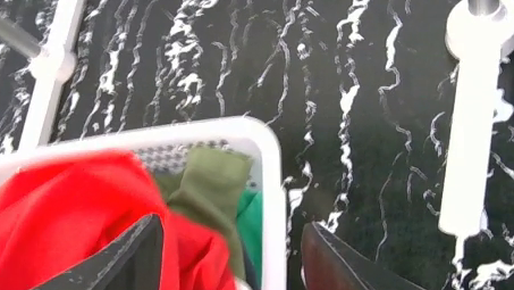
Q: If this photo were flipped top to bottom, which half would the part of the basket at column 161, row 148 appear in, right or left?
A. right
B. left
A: B. left
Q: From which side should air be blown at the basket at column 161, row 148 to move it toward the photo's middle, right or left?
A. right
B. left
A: B. left
